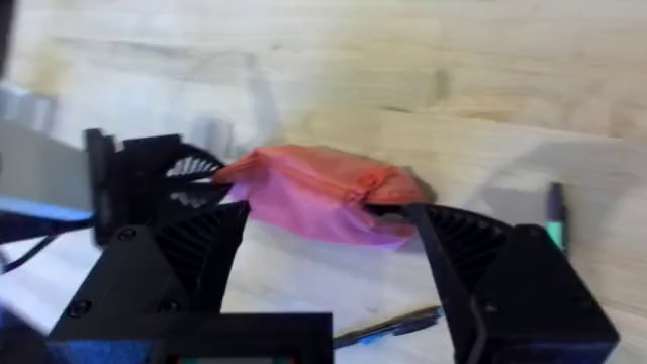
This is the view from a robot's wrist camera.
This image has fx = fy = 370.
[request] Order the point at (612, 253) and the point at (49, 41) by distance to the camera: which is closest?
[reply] That's the point at (612, 253).
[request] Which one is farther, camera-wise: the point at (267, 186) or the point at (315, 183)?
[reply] The point at (267, 186) is the farther one.
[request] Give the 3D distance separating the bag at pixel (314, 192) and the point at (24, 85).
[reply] Best guess: 70.4 centimeters.
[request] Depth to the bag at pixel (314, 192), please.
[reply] About 33.3 centimeters.
